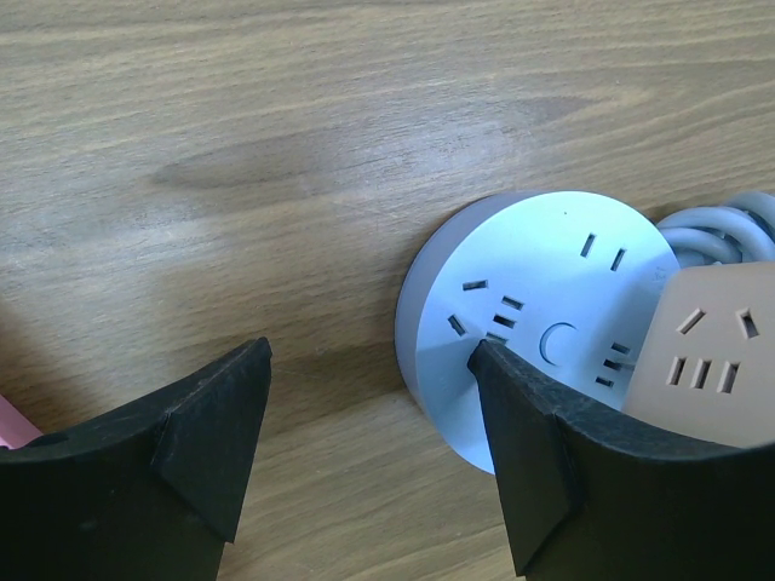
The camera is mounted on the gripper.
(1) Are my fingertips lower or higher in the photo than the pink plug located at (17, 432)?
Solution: The fingertips are higher in the photo.
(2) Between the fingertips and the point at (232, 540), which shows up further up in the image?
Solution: The fingertips are further up in the image.
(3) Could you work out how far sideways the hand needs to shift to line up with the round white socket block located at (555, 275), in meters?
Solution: Looks like 0.058m to the right.
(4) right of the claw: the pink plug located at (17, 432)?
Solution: No.
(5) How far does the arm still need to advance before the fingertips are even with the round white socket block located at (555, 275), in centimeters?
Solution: That'd be 1.9cm.
